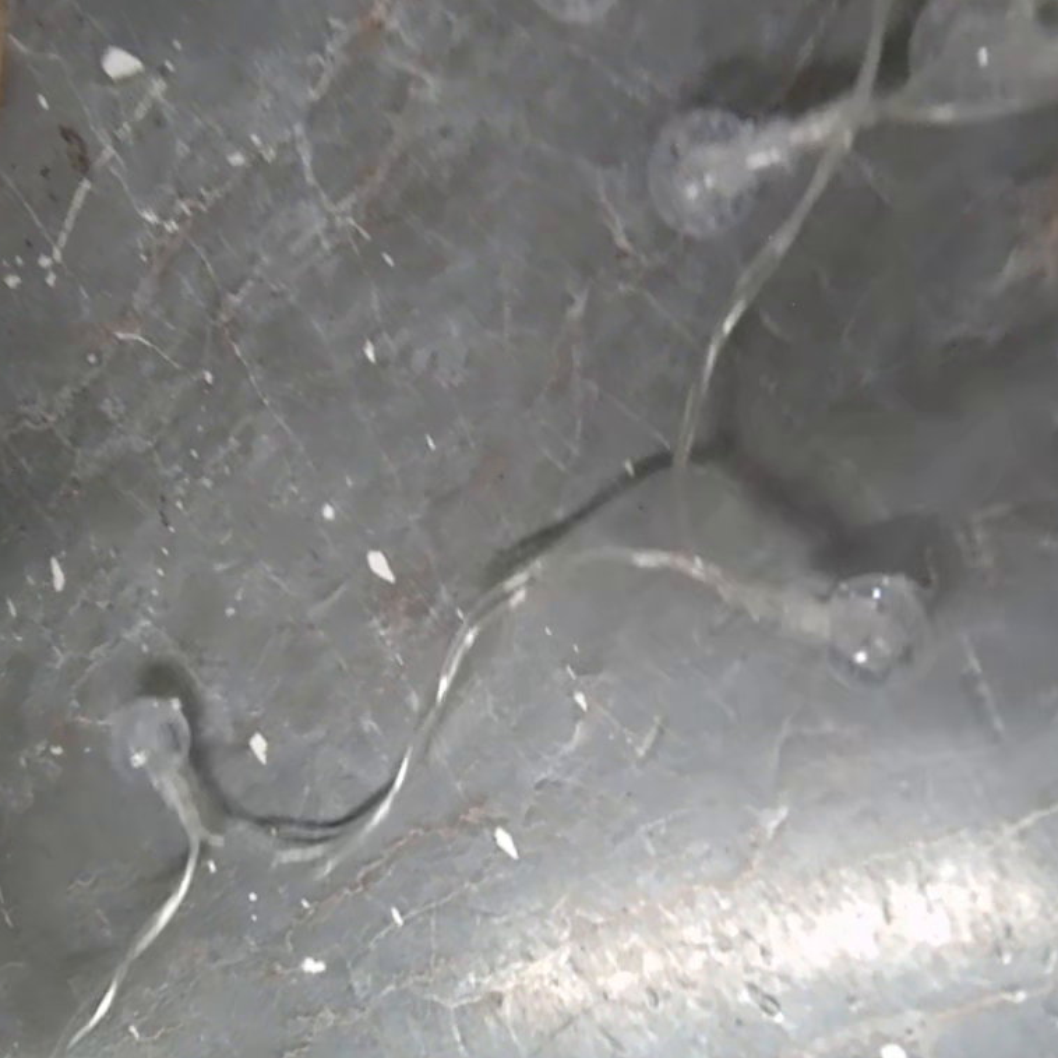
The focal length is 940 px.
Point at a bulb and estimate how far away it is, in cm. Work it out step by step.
Position in the image: (875, 610)
Edges: (877, 574), (877, 681)
Size in the image = 681 - 574 = 107 px
Physical size ≈ 1.7 cm
Depth = focal length * physical size / size in the image = 940 * 1.7 / 107 = 14.9 cm
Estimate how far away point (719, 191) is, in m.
0.150
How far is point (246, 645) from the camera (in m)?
0.199
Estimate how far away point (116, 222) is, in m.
0.190
